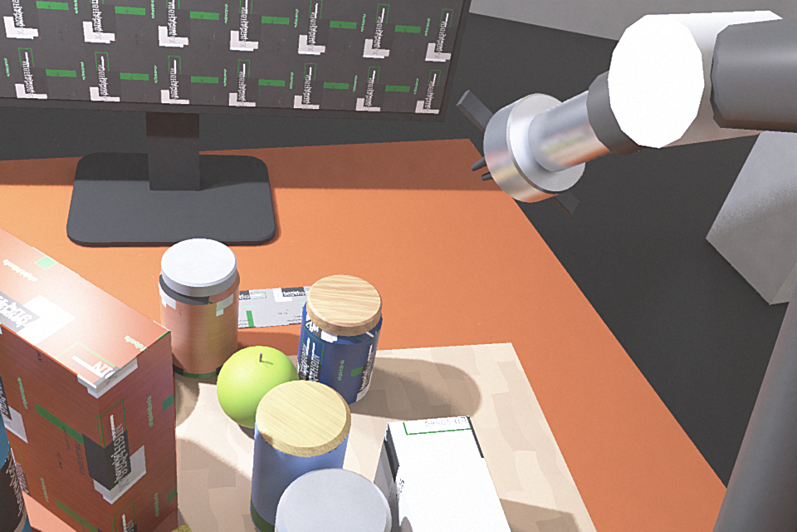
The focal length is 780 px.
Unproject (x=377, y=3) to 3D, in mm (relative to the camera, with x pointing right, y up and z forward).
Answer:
(-21, 265, 786)

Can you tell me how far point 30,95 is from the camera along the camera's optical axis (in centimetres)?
77.4

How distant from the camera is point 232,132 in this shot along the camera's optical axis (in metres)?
2.368

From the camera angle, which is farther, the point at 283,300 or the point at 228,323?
the point at 283,300

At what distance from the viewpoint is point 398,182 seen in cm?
99.7

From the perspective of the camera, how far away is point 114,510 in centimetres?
51.8

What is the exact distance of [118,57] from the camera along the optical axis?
0.767 metres

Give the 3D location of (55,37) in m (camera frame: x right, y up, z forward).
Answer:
(-0.328, 0.218, 0.742)

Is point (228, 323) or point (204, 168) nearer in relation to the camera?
point (228, 323)

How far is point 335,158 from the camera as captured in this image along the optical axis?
40.06 inches

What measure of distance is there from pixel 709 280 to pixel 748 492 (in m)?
1.882

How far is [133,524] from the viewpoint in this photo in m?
0.551

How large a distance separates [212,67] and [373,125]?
176.5cm

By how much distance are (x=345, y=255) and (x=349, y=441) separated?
254 millimetres

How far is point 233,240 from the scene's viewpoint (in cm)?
84.4

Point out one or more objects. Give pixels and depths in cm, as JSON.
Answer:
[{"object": "jar", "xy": [340, 335], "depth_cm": 64.1}, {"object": "card", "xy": [271, 307], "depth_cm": 78.6}]

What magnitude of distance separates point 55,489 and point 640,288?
5.871 feet

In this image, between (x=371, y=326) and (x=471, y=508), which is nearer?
(x=471, y=508)
